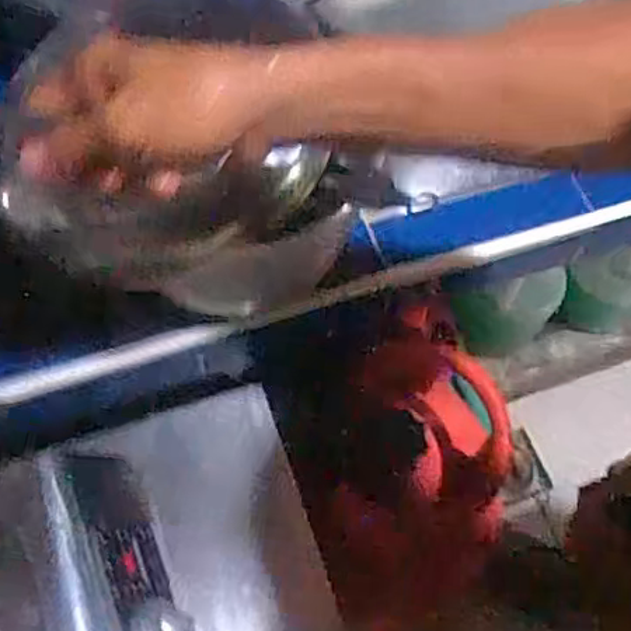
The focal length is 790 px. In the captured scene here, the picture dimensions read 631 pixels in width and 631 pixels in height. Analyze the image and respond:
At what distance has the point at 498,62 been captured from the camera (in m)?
0.368

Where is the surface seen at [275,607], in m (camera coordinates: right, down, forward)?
(-0.038, 0.272, 0.757)

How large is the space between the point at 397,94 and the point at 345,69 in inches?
1.09

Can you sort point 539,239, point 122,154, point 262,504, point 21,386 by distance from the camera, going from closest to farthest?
point 122,154, point 21,386, point 539,239, point 262,504

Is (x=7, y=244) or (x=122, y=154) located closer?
(x=122, y=154)

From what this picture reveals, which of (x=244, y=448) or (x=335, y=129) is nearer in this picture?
(x=335, y=129)

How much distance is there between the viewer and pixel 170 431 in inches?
29.86

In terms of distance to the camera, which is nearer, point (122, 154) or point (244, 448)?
point (122, 154)

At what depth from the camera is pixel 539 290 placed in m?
1.229

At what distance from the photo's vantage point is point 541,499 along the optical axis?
1.314 m

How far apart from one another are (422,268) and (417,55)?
12.44 inches

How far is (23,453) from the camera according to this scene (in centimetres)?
72.7

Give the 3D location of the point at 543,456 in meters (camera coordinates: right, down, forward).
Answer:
(0.401, 0.246, 1.419)

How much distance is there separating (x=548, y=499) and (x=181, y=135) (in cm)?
112.2

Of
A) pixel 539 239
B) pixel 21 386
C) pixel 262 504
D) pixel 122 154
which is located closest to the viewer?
pixel 122 154

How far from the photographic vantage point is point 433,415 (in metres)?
0.880

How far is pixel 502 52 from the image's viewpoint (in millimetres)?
371

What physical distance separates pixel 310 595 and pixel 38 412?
31.2 cm

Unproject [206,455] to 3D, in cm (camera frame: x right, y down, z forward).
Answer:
(-10.5, 13.3, 76.8)

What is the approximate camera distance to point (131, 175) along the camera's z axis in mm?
375

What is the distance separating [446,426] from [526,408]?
21.03 inches

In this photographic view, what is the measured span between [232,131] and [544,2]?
87.6cm

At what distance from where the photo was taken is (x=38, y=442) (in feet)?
2.410
